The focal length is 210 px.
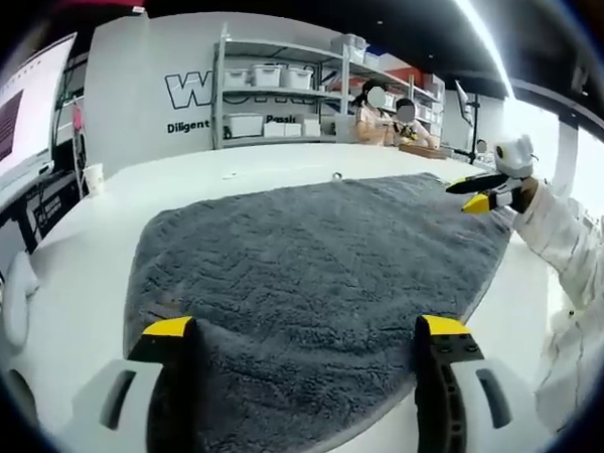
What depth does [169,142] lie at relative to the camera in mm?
2052

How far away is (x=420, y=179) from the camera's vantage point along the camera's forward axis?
0.499m

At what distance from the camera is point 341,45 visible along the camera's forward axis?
2.072 metres

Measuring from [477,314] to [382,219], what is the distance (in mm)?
171

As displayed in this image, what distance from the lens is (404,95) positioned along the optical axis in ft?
10.772

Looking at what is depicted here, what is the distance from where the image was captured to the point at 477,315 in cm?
11.9

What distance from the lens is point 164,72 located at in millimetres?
1608

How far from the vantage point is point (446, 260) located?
0.186 meters

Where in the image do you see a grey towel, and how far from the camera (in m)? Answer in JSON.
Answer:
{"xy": [320, 277], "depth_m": 0.166}

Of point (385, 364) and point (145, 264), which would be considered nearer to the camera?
point (385, 364)

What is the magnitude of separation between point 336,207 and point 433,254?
0.473 ft

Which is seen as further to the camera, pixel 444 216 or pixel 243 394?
pixel 444 216

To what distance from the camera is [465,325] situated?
0.112 meters

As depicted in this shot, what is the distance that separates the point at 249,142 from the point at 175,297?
7.562 feet

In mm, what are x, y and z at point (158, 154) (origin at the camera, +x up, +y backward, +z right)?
(863, -2031, -1726)

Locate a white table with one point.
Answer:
[89,257]

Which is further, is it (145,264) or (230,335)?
(145,264)

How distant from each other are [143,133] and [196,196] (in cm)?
246.0

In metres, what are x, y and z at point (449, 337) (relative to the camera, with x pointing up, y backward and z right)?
(-0.057, -0.078, 0.075)
